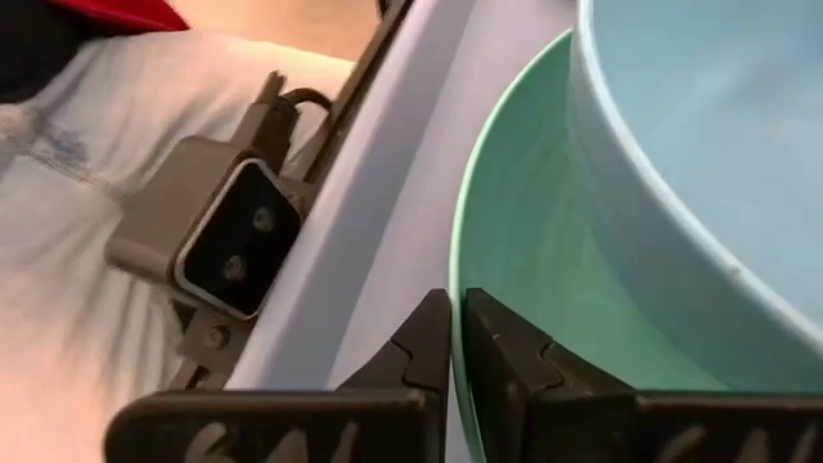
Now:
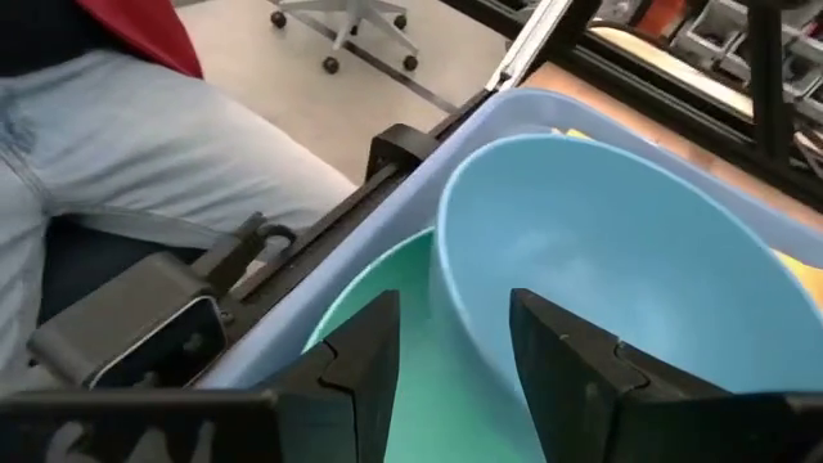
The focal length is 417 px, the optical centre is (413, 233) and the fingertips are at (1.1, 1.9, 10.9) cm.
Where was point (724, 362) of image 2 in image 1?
out of view
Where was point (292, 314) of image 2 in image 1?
[351, 173]
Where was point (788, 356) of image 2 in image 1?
out of view
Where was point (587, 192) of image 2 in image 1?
out of view
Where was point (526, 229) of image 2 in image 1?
out of view
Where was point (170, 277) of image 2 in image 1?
[210, 153]
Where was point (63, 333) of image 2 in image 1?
[130, 237]
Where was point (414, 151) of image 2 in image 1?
out of view
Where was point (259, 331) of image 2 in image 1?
[324, 197]
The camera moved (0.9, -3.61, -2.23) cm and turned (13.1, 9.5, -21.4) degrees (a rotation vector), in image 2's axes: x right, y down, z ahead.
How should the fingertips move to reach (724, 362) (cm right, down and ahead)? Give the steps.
Match in image 1: out of view, so can't triangulate
Estimated depth ~ 15.7 cm
Right of the camera ~ 11.9 cm
Down from the camera ~ 4.9 cm
From the fingertips = (right, down, depth) - fingertips = (11.9, 4.9, 15.7) - (1.1, 1.9, 10.9) = (10.8, 3.0, 4.8) cm
Would the fingertips close on that exact spot? no
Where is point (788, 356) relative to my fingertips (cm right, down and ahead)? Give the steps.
Match in image 1: out of view, so can't triangulate
Estimated depth ~ 14.2 cm
Right of the camera = (x - centre x) * depth / focal length = (788 - 413) * 14.2 / 417 = 12.8 cm
Down from the camera = (y - centre y) * depth / focal length = (356 - 233) * 14.2 / 417 = 4.2 cm
From the fingertips = (right, down, depth) - fingertips = (12.8, 4.2, 14.2) - (1.1, 1.9, 10.9) = (11.7, 2.3, 3.3) cm
Would the fingertips close on that exact spot? no
